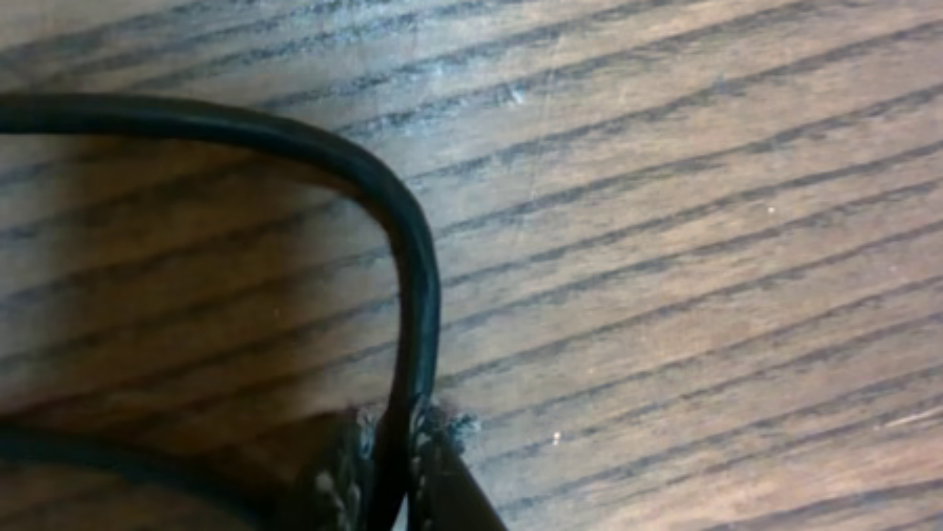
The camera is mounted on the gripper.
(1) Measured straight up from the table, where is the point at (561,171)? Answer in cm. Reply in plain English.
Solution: It's 0.0 cm up.
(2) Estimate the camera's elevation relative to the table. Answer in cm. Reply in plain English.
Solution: The camera is at 9.4 cm.
